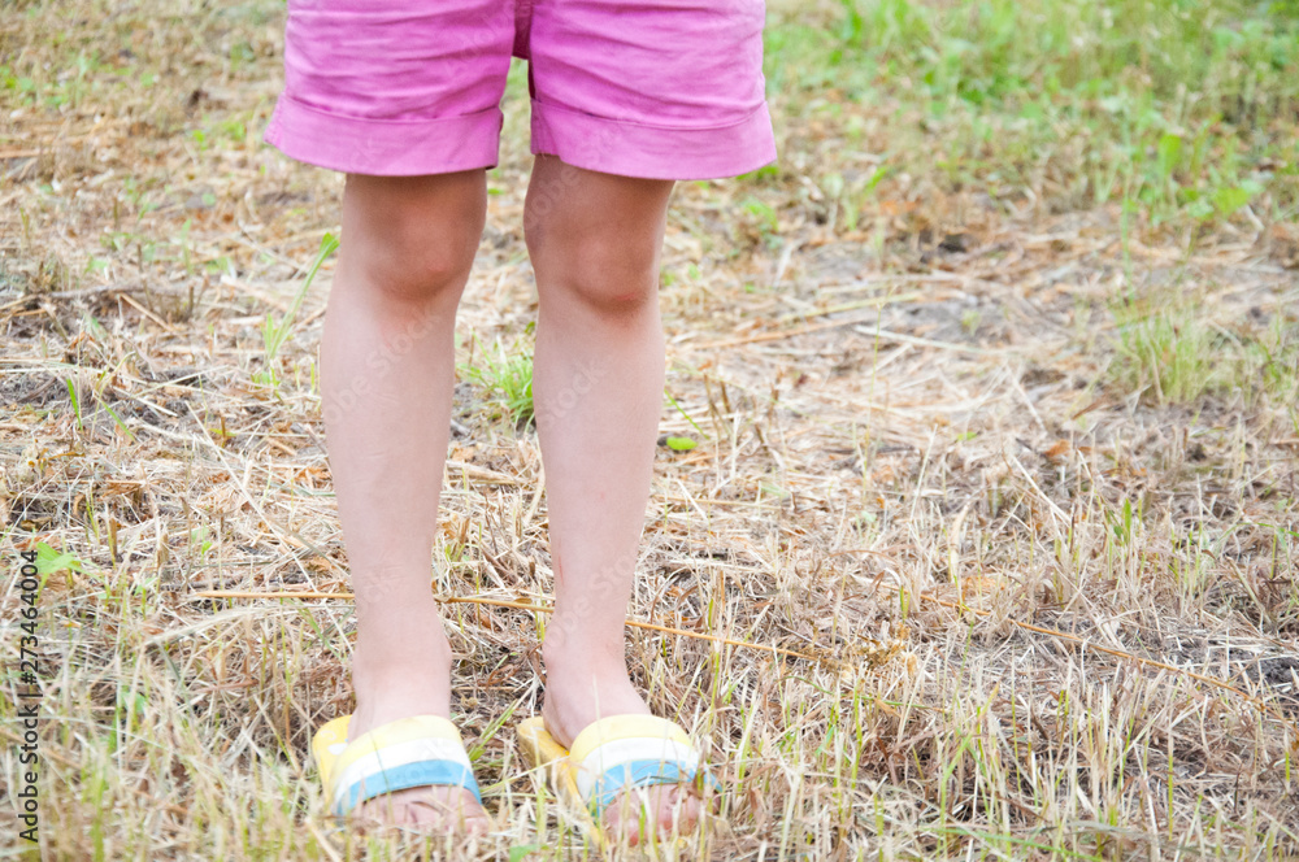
* **range to the cuffed shorts hem seen at column 654, row 146:** 1.066 m
* **the spot at pixel column 716, row 701 z-depth:** 1.244 m
* **the spot at pixel column 400, row 168 depth (from camera):** 1.042 m
* **camera depth of the spot at pixel column 451, row 216:** 1.089 m
